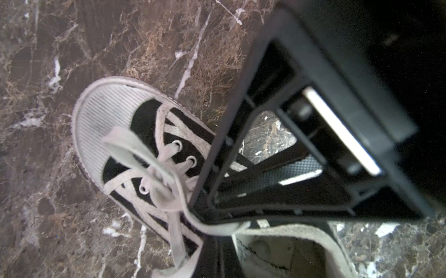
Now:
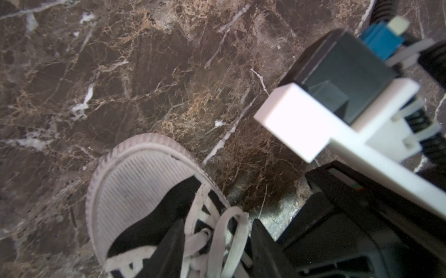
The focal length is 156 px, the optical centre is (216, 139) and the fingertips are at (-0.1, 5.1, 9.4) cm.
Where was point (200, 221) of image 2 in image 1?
[167, 133]
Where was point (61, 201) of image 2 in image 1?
[69, 162]
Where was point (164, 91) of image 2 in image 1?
[118, 41]
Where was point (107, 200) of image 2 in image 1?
[86, 137]
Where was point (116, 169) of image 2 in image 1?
[83, 108]
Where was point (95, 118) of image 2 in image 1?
[69, 86]
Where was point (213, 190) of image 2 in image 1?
[177, 108]
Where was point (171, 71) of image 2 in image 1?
[119, 18]
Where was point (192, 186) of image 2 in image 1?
[153, 106]
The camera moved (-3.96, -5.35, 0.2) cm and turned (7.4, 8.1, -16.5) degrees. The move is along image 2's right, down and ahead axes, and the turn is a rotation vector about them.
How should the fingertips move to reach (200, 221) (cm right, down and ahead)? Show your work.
Match in image 1: (167, 133)
Lens distortion: small
Without the rotation = (167, 133) rotated by (-7.4, -8.1, 16.5) degrees = (143, 135)
Disparity in y = 135 - 221 = -86 px
Pixels from centre = 135 - 139 = -4 px
Depth = (focal length · move down - pixels from centre · move ahead) / disparity = (156 · (-5.35) - (-4) · 0.2) / (-86) = (-834.6 - (-0.8)) / (-86) = -833.8 / (-86) = 9.7 cm
Right of the camera ≈ -1.0 cm
Down from the camera ≈ 4.8 cm
From the fingertips = (right, down, depth) - fingertips = (-1.0, 4.8, 9.7) - (-0.1, 5.1, 9.4) = (-0.9, -0.3, 0.3) cm
Would closing now pinch that exact spot? yes
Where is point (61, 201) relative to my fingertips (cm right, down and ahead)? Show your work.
Match in image 1: (69, 162)
Lens distortion: small
Without the rotation = (69, 162) rotated by (-7.4, -8.1, 16.5) degrees = (15, 134)
Disparity in y = 134 - 201 = -67 px
Pixels from centre = 134 - 139 = -5 px
Depth = (focal length · move down - pixels from centre · move ahead) / disparity = (156 · (-5.35) - (-5) · 0.2) / (-67) = (-834.6 - (-1)) / (-67) = -833.6 / (-67) = 12.4 cm
Right of the camera ≈ -12.3 cm
Down from the camera ≈ 4.7 cm
From the fingertips = (right, down, depth) - fingertips = (-12.3, 4.7, 12.4) - (-0.1, 5.1, 9.4) = (-12.2, -0.4, 3.0) cm
Would closing now pinch that exact spot? no
